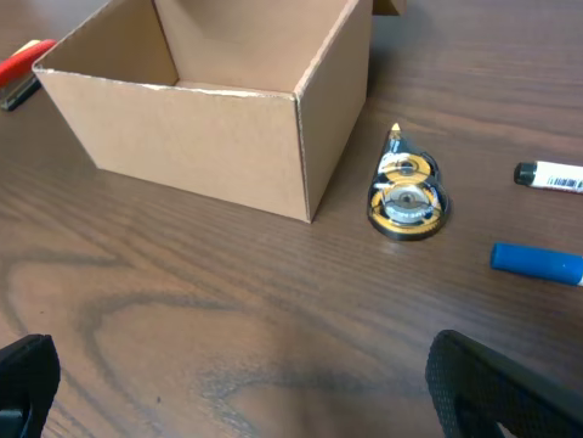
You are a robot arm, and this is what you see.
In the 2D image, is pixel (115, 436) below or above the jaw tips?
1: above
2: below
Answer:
2
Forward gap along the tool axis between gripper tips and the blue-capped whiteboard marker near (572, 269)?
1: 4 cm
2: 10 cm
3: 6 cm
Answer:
2
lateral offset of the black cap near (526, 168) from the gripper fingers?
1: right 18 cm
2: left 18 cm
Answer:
1
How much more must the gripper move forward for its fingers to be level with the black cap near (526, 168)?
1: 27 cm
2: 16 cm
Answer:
2
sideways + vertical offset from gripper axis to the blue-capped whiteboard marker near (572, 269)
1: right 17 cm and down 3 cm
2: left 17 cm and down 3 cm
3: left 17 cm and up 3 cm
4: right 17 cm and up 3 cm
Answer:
1
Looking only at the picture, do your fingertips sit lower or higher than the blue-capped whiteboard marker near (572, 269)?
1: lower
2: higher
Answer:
1
